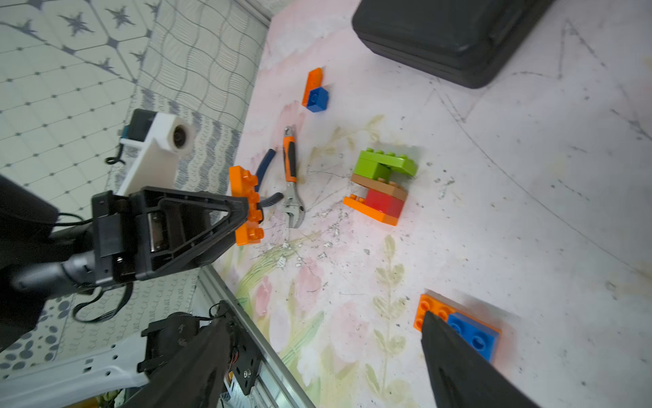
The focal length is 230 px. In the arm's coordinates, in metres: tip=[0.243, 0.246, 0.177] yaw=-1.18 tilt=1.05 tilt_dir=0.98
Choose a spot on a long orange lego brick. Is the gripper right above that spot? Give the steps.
Long orange lego brick: at (240, 182)
Spot straight below the gripper: (450, 307)
Error right in the picture ≈ -0.101 m
Error up in the picture ≈ 0.094 m
Picture right, in the arm's axes = (cos(yaw), sin(yaw)) = (cos(-1.18), sin(-1.18)) = (0.381, -0.925)
Picture up, in the arm's axes = (-sin(yaw), cos(yaw)) = (0.925, 0.381)
Move = error right · picture right + error up · picture up = -0.101 · (0.381, -0.925) + 0.094 · (0.925, 0.381) = (0.048, 0.129) m
Target = tip + move = (0.243, 0.246) + (0.048, 0.129) = (0.291, 0.375) m
Length of the move = √(0.048² + 0.129²) = 0.138 m
Lined up (within 0.02 m)? 0.138 ≥ 0.02, so no
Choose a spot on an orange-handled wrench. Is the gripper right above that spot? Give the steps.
Orange-handled wrench: at (291, 176)
Spot straight below the gripper: (450, 307)
Error right in the picture ≈ -0.235 m
Error up in the picture ≈ 0.193 m
Picture right, in the arm's axes = (cos(yaw), sin(yaw)) = (cos(-1.18), sin(-1.18)) = (0.381, -0.925)
Picture up, in the arm's axes = (-sin(yaw), cos(yaw)) = (0.925, 0.381)
Move = error right · picture right + error up · picture up = -0.235 · (0.381, -0.925) + 0.193 · (0.925, 0.381) = (0.089, 0.291) m
Target = tip + move = (0.243, 0.246) + (0.089, 0.291) = (0.332, 0.537) m
Length of the move = √(0.089² + 0.291²) = 0.304 m
Lined up (within 0.02 m)? 0.304 ≥ 0.02, so no
